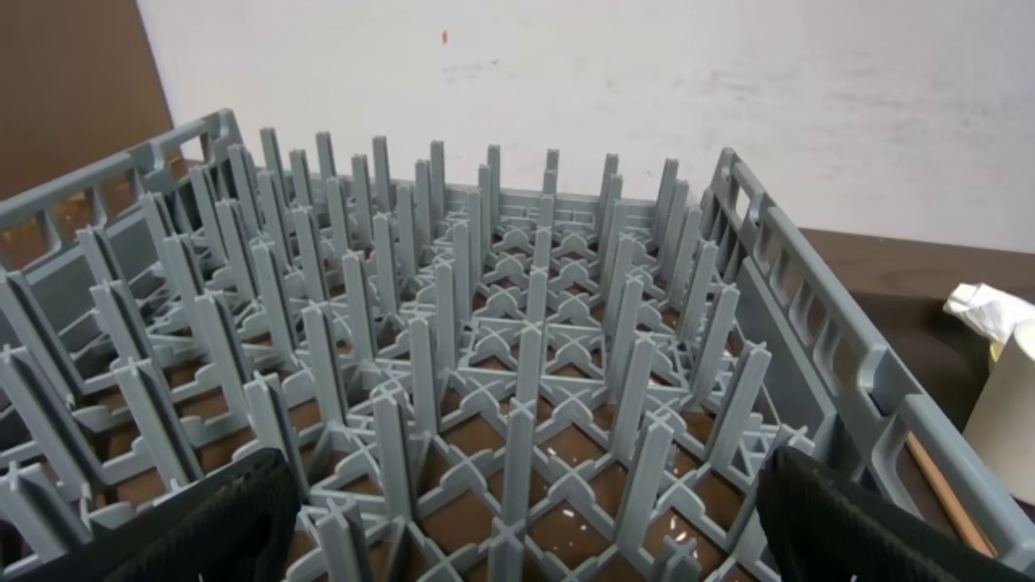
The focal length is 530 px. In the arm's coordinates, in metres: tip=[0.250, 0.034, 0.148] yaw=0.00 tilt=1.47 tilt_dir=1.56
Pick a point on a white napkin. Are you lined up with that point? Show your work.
White napkin: pixel (990, 309)
Where the gripper would land if lowered vertically: below the picture
Error right in the picture ≈ 0.343 m
Error up in the picture ≈ 0.246 m
Picture right, in the arm's axes = (cos(yaw), sin(yaw)) = (cos(0.00), sin(0.00)) = (1.000, 0.000)
Picture up, in the arm's axes = (-sin(yaw), cos(yaw)) = (0.000, 1.000)
Move = error right · picture right + error up · picture up = 0.343 · (1.000, 0.000) + 0.246 · (0.000, 1.000) = (0.343, 0.246) m
Target = tip + move = (0.250, 0.034) + (0.343, 0.246) = (0.593, 0.280) m
Length of the move = √(0.343² + 0.246²) = 0.422 m
Lined up (within 0.02 m)? 0.422 ≥ 0.02, so no
